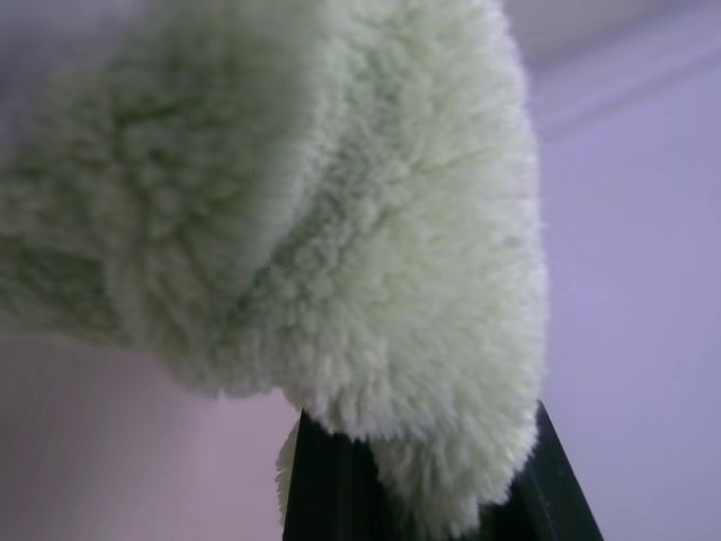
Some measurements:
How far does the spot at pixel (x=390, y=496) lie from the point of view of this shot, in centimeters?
6.1
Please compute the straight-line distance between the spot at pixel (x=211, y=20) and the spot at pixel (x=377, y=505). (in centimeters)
6.7
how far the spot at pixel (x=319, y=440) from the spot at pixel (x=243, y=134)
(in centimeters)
4.3
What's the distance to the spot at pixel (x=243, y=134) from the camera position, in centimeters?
5.5
